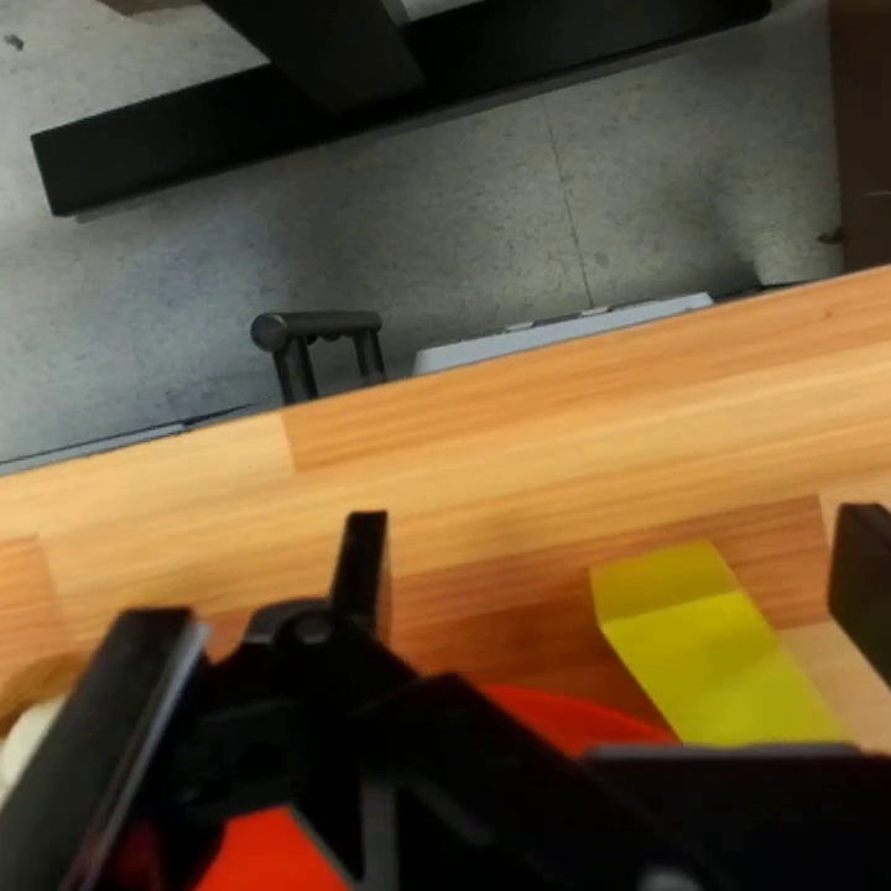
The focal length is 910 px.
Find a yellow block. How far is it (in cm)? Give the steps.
Pixel: (688, 632)
Endpoints: (651, 700), (765, 620)
Apparent size = √((765 − 651)² + (700 − 620)²) = 139 px
Physical size ≈ 2.7 cm
Distance = focal length × physical size / apparent size = 910 × 2.7 / 139 = 17.7 cm
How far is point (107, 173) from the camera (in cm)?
78.6
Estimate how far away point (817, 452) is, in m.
0.208
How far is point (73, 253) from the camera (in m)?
0.828
